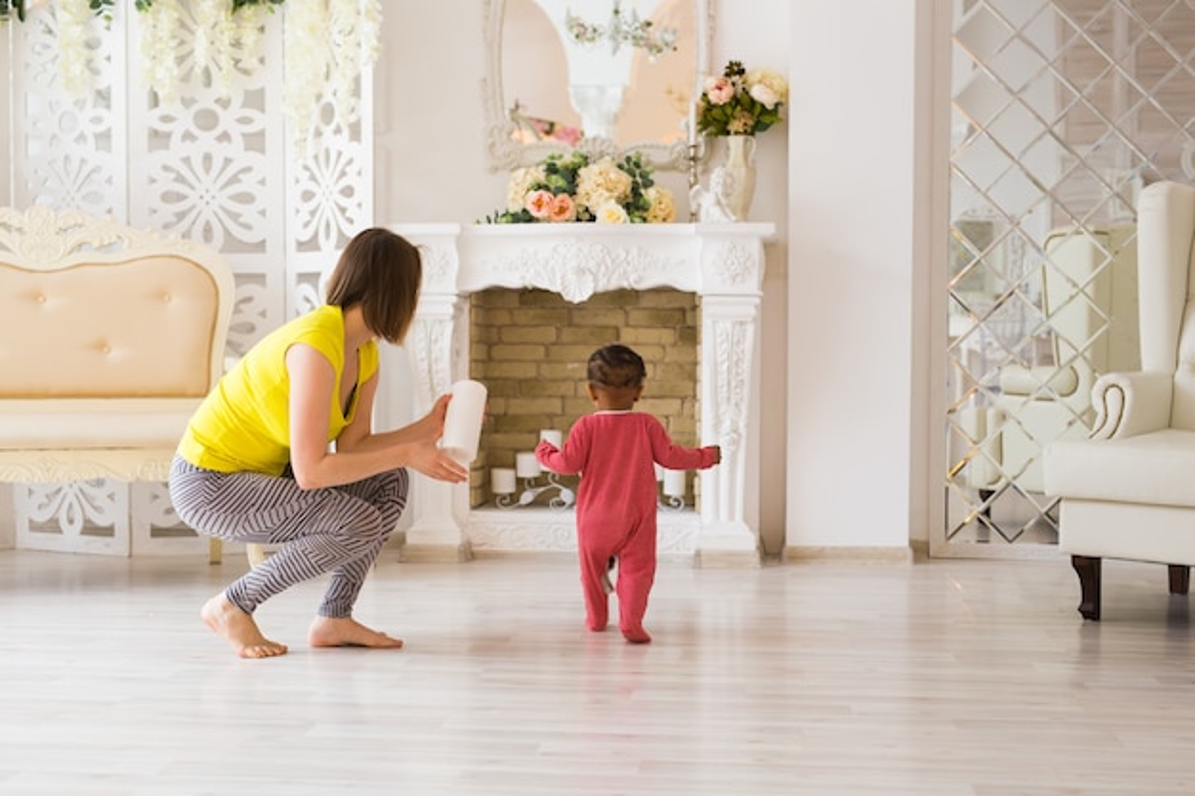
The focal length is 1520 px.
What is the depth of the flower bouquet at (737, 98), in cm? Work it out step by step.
Edge pixels: (699, 98), (788, 98)
Real span ≈ 28.8 cm
Apparent span = 788 - 699 = 89 px
Distance = focal length * real span / apparent span = 1520 * 28.8 / 89 = 491.9 cm
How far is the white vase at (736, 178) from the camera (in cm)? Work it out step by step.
Edge pixels: (741, 134), (735, 221)
Real span ≈ 28.0 cm
Apparent span = sqrt((741 - 735)^2 + (221 - 134)^2) = 87 px
Distance = focal length * real span / apparent span = 1520 * 28.0 / 87 = 489.2 cm
